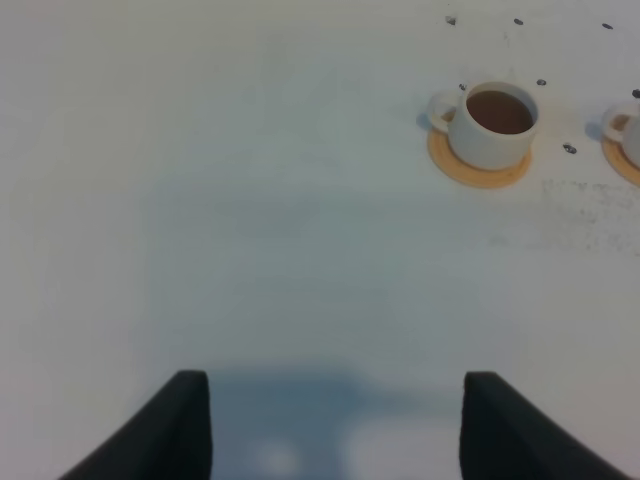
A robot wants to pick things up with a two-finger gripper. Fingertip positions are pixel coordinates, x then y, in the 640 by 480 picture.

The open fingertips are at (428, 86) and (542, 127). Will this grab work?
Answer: No

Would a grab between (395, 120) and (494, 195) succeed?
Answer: No

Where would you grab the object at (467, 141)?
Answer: [[428, 99], [524, 171]]

